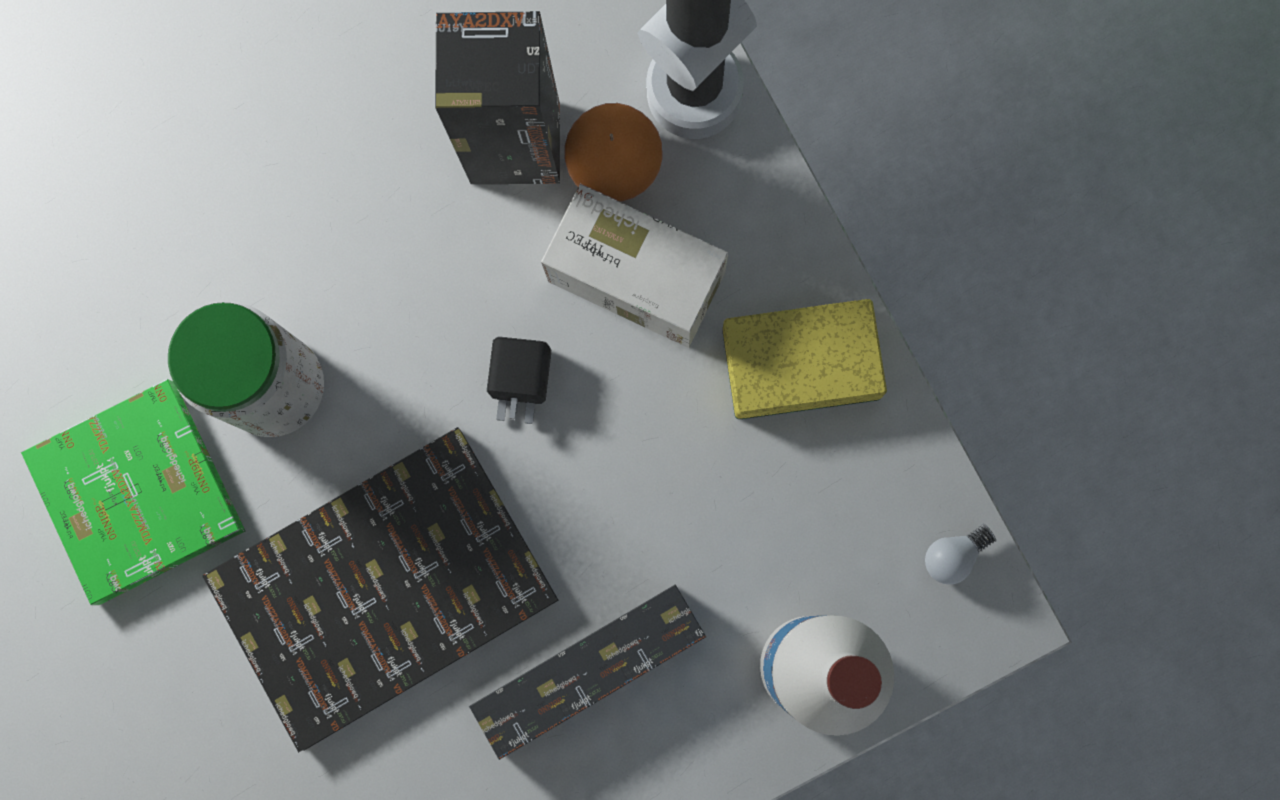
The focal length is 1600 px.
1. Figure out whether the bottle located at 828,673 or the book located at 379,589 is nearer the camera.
The bottle.
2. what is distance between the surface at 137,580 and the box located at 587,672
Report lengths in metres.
0.3 metres.
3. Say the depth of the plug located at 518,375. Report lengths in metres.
1.2 metres.
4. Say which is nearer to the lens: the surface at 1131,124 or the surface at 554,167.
The surface at 554,167.
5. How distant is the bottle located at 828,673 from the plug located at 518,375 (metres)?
0.4 metres.
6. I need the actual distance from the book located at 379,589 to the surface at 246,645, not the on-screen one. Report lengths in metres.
0.1 metres.
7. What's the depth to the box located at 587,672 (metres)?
1.2 metres.
